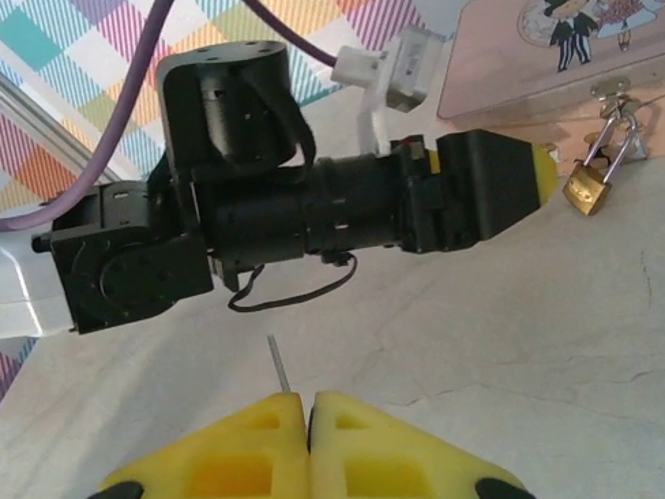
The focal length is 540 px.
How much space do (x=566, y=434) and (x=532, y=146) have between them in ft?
0.54

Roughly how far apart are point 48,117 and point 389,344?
0.83 meters

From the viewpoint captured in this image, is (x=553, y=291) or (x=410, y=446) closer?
(x=410, y=446)

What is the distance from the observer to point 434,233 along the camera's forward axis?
293 millimetres

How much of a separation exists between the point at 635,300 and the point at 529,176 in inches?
4.47

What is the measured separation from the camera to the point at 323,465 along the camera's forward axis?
0.07 metres

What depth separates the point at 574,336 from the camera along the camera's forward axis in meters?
0.35

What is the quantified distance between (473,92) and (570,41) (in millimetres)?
74

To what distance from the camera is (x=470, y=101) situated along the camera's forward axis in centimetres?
41.1

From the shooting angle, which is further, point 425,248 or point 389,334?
point 389,334

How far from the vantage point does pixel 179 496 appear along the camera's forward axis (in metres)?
0.06

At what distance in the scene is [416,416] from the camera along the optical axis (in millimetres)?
376

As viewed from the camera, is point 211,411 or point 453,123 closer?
point 453,123

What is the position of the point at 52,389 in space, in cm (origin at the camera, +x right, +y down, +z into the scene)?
(-36.7, 18.3, 68.7)

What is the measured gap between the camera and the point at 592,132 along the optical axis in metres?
0.39

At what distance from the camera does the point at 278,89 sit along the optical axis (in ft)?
0.86

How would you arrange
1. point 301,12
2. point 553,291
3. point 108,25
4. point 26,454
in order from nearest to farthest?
point 553,291 → point 26,454 → point 301,12 → point 108,25

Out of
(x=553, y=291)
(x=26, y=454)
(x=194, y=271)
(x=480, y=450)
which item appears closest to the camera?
(x=194, y=271)

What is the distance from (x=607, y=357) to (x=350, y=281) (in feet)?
0.73

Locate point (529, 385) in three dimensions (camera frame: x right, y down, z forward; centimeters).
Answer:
(12.2, 8.4, 34.5)

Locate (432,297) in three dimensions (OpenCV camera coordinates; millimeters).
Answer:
(78, 38, 430)

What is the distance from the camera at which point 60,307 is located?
10.24 inches
